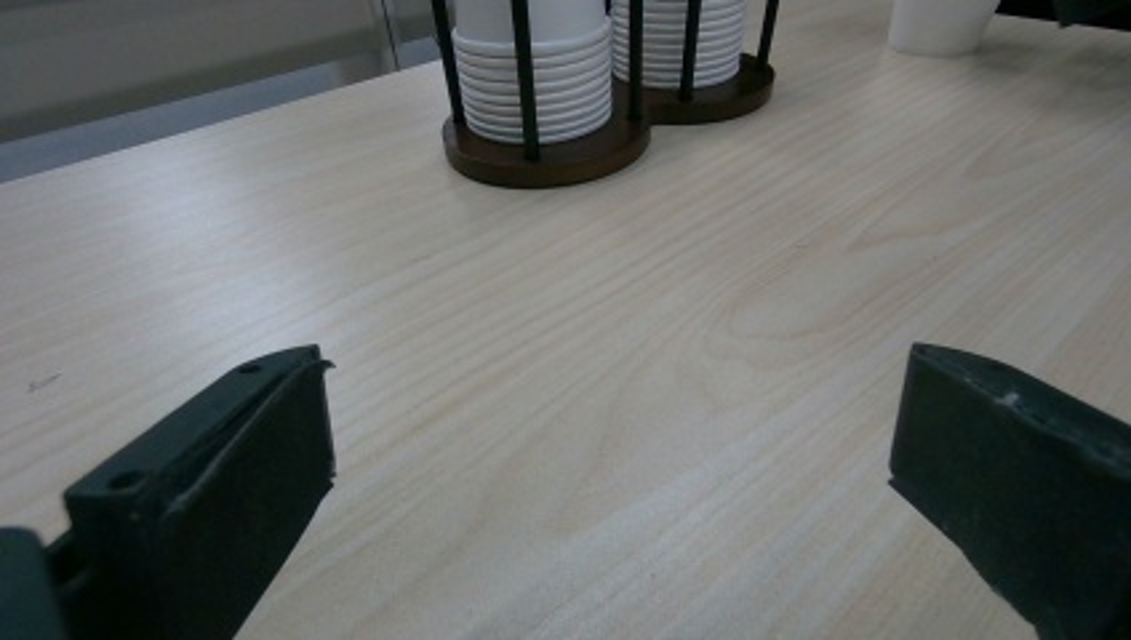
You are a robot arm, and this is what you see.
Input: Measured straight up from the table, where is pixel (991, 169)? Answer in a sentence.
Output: It's 0 mm up.
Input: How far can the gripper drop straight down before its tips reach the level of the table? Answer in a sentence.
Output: The drop is 46 mm.
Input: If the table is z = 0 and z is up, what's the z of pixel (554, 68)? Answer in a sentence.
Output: Its height is 47 mm.
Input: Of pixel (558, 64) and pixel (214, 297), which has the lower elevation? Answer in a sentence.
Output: It's pixel (214, 297).
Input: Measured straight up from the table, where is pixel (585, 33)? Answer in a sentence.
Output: Its height is 58 mm.
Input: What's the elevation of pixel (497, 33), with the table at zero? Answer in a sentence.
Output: Its height is 62 mm.
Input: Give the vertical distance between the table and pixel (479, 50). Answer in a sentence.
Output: It's 55 mm up.
